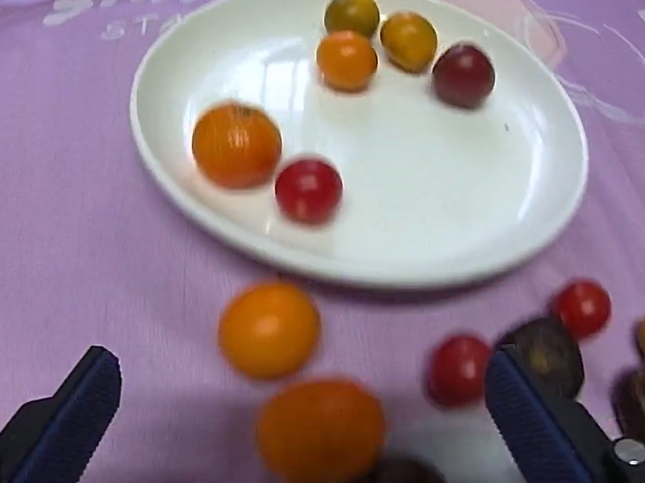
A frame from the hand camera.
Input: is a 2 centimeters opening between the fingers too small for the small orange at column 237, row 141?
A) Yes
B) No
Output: A)
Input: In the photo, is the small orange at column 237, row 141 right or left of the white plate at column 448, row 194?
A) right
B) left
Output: B)
